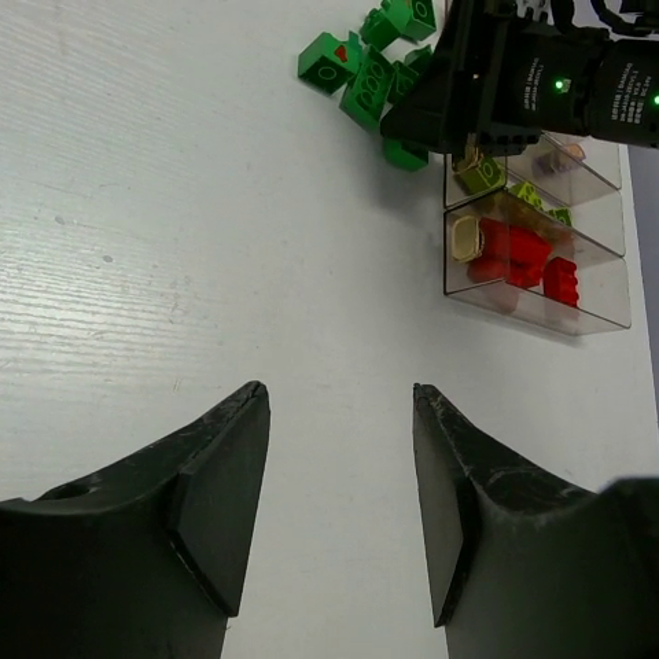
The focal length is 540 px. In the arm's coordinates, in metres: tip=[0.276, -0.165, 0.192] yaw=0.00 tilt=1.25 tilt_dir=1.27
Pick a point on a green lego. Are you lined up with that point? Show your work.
Green lego: pixel (411, 158)
Going straight down, the gripper lands at: (119, 430)
Offset right in the picture ≈ 0.192 m
Offset up in the picture ≈ 0.224 m
Picture right, in the arm's axes = (cos(yaw), sin(yaw)) = (cos(0.00), sin(0.00)) = (1.000, 0.000)
Picture up, in the arm's axes = (-sin(yaw), cos(yaw)) = (0.000, 1.000)
Move = offset right × picture right + offset up × picture up = 0.192 × (1.000, 0.000) + 0.224 × (0.000, 1.000) = (0.192, 0.224) m
Goal = tip + move = (0.276, -0.165) + (0.192, 0.224) = (0.468, 0.059) m
Length of the move = √(0.192² + 0.224²) = 0.295 m
Lined up (within 0.02 m)? 0.295 ≥ 0.02, so no
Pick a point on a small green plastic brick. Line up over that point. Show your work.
Small green plastic brick: pixel (331, 61)
Going straight down, the gripper lands at: (119, 430)
Offset right in the picture ≈ 0.101 m
Offset up in the picture ≈ 0.258 m
Picture right, in the arm's axes = (cos(yaw), sin(yaw)) = (cos(0.00), sin(0.00)) = (1.000, 0.000)
Picture up, in the arm's axes = (-sin(yaw), cos(yaw)) = (0.000, 1.000)
Move = offset right × picture right + offset up × picture up = 0.101 × (1.000, 0.000) + 0.258 × (0.000, 1.000) = (0.101, 0.258) m
Goal = tip + move = (0.276, -0.165) + (0.101, 0.258) = (0.377, 0.093) m
Length of the move = √(0.101² + 0.258²) = 0.277 m
Lined up before moving (within 0.02 m)? 0.277 ≥ 0.02, so no
